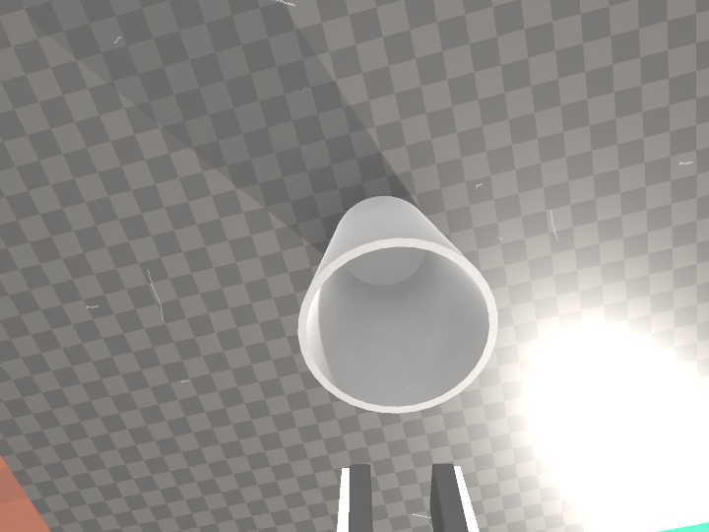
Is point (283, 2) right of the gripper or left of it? Hmm, left.
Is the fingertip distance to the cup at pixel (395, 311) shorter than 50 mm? No.
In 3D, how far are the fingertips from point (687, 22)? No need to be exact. Around 228 mm to point (687, 22).
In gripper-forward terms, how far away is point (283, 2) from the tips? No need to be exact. 155 mm from the fingertips.
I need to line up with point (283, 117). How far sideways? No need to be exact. 43 mm left to line up with point (283, 117).
